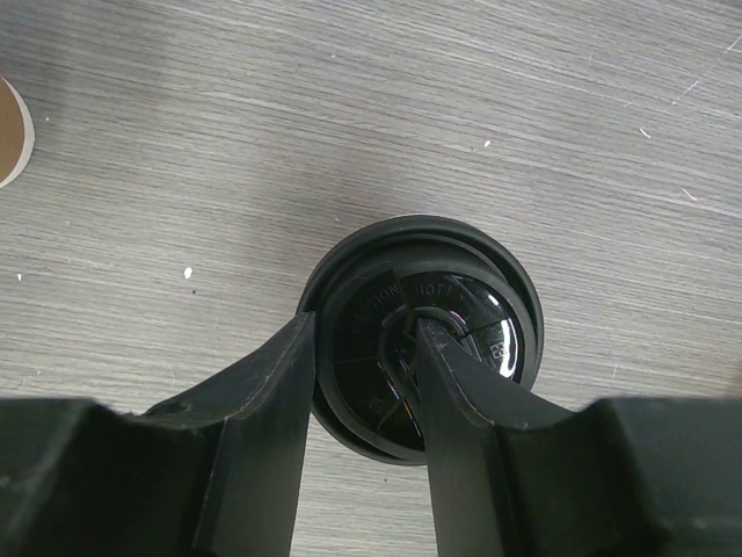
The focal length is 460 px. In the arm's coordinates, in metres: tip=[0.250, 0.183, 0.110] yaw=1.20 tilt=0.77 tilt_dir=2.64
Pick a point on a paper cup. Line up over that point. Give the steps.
Paper cup: pixel (16, 124)
Spot straight below the gripper: (364, 332)
Gap right in the picture ≈ -0.145 m
Gap up in the picture ≈ 0.079 m
Picture right, in the arm's axes = (cos(yaw), sin(yaw)) = (cos(1.20), sin(1.20)) = (0.362, 0.932)
Picture up, in the arm's axes = (-sin(yaw), cos(yaw)) = (-0.932, 0.362)
Move = gap right × picture right + gap up × picture up = -0.145 × (0.362, 0.932) + 0.079 × (-0.932, 0.362) = (-0.126, -0.107) m
Target = tip + move = (0.250, 0.183) + (-0.126, -0.107) = (0.124, 0.076) m
Length of the move = √((-0.126)² + (-0.107)²) = 0.165 m
Lined up to begin with (within 0.02 m)? 0.165 ≥ 0.02, so no
